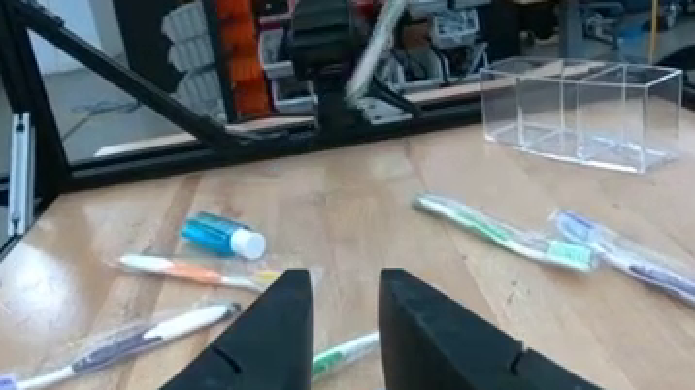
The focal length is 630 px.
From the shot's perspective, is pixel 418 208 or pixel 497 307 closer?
pixel 497 307

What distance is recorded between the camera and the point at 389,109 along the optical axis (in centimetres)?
77.8

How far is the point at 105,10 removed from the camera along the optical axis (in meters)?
4.66

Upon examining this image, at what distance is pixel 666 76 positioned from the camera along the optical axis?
1.958ft

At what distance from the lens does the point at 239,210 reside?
61.8 centimetres

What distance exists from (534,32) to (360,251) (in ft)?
7.57

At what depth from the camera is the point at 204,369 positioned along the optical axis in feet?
0.22

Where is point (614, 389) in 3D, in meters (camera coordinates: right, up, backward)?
(0.134, -0.098, -0.333)

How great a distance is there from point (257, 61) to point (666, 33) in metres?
2.79

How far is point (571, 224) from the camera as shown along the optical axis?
1.612ft

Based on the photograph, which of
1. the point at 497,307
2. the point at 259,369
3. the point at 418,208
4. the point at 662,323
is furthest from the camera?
the point at 418,208

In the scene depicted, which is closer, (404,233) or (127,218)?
(404,233)

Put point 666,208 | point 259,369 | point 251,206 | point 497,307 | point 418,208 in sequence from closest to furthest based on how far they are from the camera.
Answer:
1. point 259,369
2. point 497,307
3. point 666,208
4. point 418,208
5. point 251,206

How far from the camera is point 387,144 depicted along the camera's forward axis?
739 mm

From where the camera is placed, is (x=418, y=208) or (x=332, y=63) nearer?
(x=418, y=208)

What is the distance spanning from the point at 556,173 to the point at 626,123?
0.07 meters

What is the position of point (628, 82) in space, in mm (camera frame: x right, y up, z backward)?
(246, 100, -580)

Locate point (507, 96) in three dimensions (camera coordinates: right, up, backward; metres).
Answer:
(0.162, 0.102, -0.663)

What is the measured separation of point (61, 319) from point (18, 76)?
0.35 metres

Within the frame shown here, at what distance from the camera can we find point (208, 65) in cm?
274.6

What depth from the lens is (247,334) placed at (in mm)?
77

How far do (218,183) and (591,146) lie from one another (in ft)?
1.26
